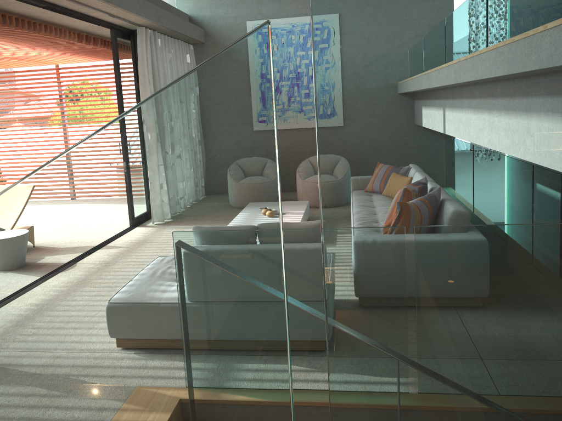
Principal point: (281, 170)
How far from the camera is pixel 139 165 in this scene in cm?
56

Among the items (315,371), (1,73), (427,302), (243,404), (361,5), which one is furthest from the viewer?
(1,73)

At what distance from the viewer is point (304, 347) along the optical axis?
2831mm

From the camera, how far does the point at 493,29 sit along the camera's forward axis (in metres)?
0.49

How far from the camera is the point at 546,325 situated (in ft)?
1.72

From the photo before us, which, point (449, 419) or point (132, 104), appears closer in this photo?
point (449, 419)

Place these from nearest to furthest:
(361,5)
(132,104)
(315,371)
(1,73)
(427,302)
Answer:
(361,5) < (427,302) < (315,371) < (132,104) < (1,73)

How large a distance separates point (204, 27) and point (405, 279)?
929 cm

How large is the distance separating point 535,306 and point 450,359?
11 cm

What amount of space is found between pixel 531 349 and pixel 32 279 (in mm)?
590

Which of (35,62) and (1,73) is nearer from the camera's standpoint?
(35,62)

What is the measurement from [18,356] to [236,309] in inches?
11.7

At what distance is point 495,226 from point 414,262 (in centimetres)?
9

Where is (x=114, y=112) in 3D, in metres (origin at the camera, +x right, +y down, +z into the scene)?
(-3.35, -1.17, 9.78)

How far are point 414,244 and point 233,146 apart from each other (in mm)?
227

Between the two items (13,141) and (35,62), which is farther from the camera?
(13,141)

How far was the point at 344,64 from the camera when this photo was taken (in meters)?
0.52

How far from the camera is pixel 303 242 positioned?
9.01 feet

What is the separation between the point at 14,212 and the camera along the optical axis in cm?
59

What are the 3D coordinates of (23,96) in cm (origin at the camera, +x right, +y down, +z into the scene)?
(-531, -151, 1001)

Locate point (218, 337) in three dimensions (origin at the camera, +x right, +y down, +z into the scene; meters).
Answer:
(-0.08, 0.20, 0.58)

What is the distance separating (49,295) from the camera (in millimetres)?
603

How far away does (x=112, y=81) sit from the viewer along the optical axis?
31.9 feet
